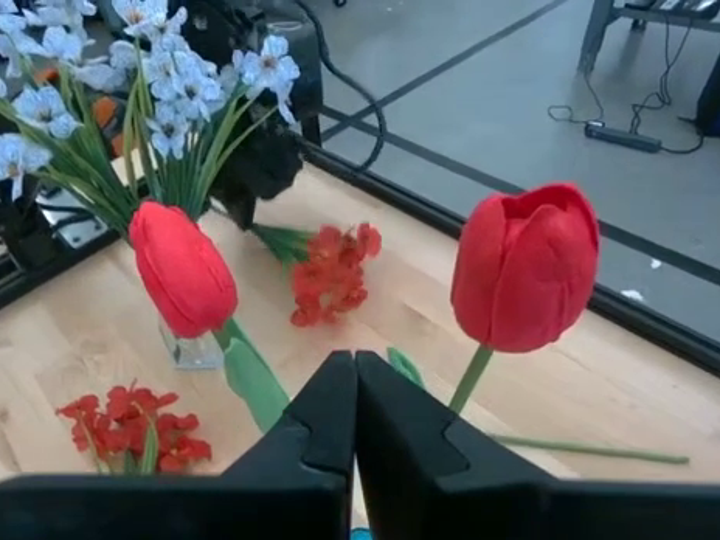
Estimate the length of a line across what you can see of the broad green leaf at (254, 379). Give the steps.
Actual size ~ 1.3 cm
Endpoints: (236, 393), (268, 369)
Size in pixels = sqrt((268 - 236)**2 + (393 - 369)**2) = 40 px
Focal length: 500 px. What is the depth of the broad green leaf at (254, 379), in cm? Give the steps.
Depth = focal length * actual size / size in pixels = 500 * 1.3 / 40 = 16.2 cm
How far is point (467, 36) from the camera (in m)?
3.033
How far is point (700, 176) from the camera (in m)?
1.907
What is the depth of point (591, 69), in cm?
256.6
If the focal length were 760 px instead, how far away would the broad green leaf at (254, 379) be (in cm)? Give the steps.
Depth = focal length * actual size / size in pixels = 760 * 1.3 / 40 = 24.7 cm
